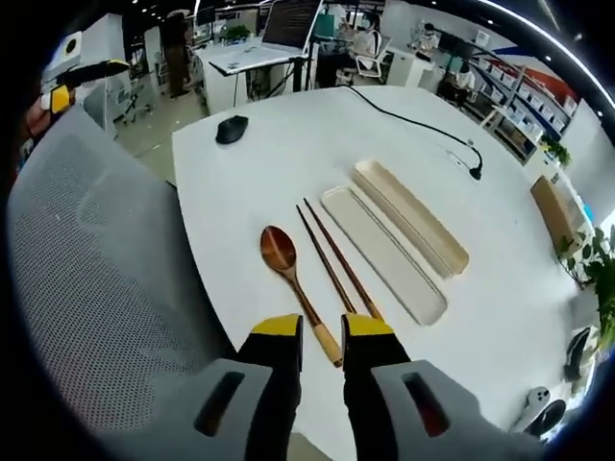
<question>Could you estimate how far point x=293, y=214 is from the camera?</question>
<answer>11.4 inches</answer>
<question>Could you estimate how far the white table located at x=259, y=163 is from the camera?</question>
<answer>13.6 inches</answer>
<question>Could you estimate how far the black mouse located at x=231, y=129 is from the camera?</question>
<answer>14.5 inches</answer>
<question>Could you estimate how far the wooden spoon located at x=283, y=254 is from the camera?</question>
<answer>9.3 inches</answer>
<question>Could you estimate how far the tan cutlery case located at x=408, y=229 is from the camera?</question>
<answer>11.2 inches</answer>
